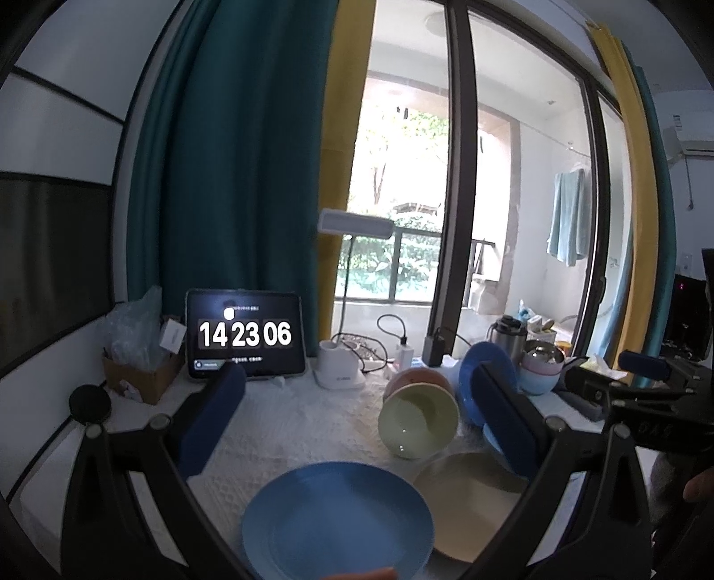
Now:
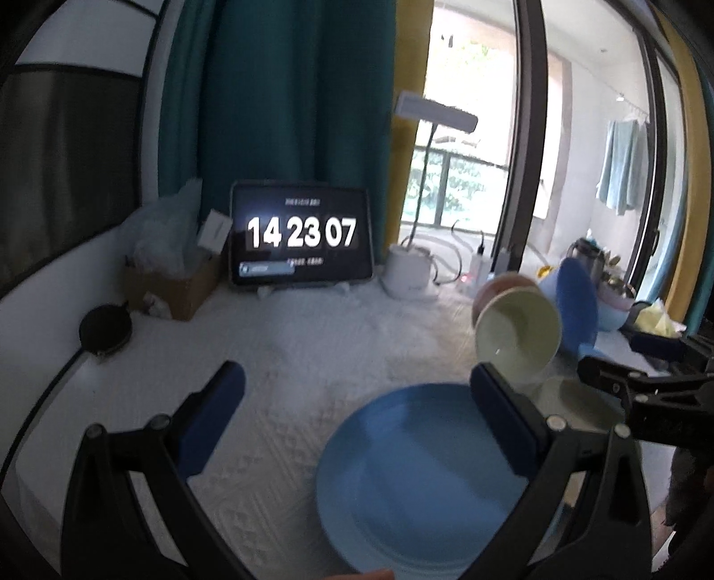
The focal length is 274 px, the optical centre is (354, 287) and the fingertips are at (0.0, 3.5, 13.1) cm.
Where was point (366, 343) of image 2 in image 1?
[293, 428]
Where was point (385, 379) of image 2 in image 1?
[304, 457]
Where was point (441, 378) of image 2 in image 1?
[351, 457]
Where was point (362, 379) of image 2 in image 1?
[285, 457]
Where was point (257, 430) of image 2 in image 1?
[206, 490]
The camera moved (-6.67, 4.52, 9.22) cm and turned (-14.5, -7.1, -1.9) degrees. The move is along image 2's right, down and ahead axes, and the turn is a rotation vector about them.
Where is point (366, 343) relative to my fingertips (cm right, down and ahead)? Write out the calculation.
Match in image 1: (293, 428)
Lens distortion: too large to triangulate
Estimated depth ~ 34.3 cm
Right of the camera = (x - centre x) * depth / focal length = (366 - 354) * 34.3 / 274 = 1.5 cm
Down from the camera = (y - centre y) * depth / focal length = (343 - 287) * 34.3 / 274 = 7.0 cm
From the fingertips = (right, down, depth) - fingertips = (1.5, 7.0, 34.3) - (0.0, 3.5, 13.1) = (1.5, 3.5, 21.2) cm
Between the fingers? no
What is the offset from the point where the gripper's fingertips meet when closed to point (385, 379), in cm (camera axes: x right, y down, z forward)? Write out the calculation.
Match in image 1: (304, 457)
Lens distortion: too large to triangulate
Estimated depth ~ 28.8 cm
Right of the camera ~ 3.4 cm
Down from the camera ~ 10.1 cm
From the fingertips = (right, down, depth) - fingertips = (3.4, 10.1, 28.8) - (0.0, 3.5, 13.1) = (3.4, 6.6, 15.7) cm
Between the fingers? no
